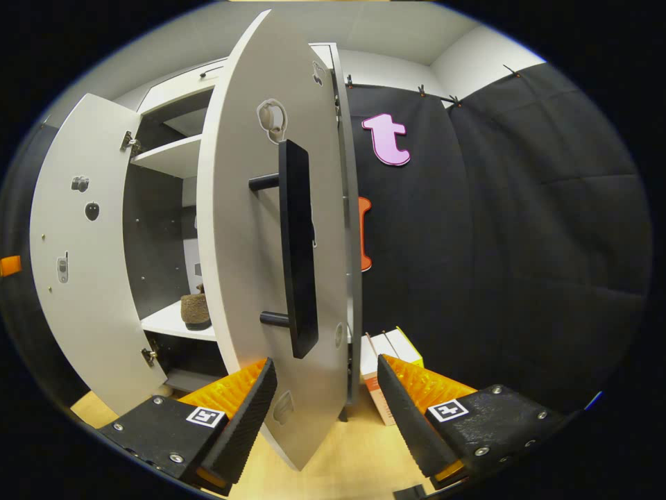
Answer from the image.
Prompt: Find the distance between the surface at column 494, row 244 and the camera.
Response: Roughly 80.9 centimetres from the viewpoint.

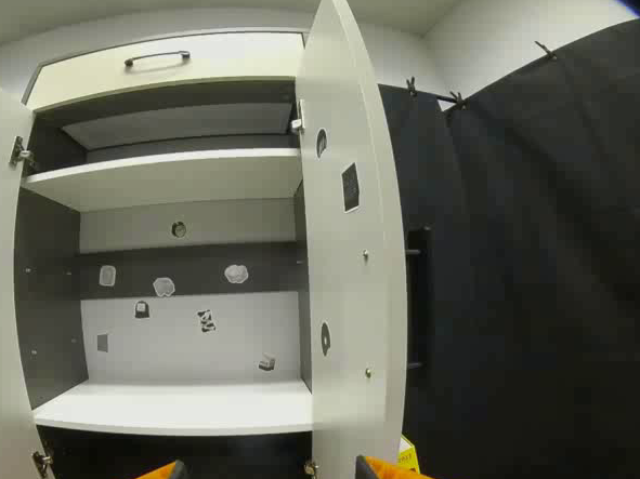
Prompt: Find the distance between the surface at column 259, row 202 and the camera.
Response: Roughly 83.0 centimetres from the viewpoint.

